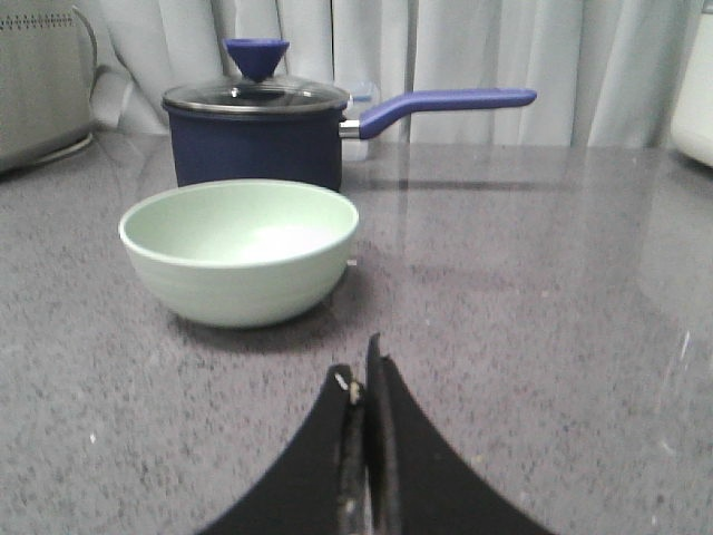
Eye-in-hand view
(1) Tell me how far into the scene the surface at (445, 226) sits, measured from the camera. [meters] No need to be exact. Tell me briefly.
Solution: Looking through the camera, the surface at (445, 226) is about 0.46 m away.
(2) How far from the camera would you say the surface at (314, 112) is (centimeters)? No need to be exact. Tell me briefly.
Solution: The surface at (314, 112) has a depth from the camera of 46 cm.
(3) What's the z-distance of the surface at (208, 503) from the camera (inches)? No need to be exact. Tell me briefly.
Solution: The z-distance from the camera to the surface at (208, 503) is 8 in.
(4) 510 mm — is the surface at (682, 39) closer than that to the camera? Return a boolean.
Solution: false
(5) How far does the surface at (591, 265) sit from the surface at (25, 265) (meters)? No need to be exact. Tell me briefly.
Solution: Measured in 3D, the distance from the surface at (25, 265) to the surface at (591, 265) is 0.40 m.
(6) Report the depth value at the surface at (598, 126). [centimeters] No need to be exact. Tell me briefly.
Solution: Along the camera's viewing axis, the surface at (598, 126) is 72 cm out.
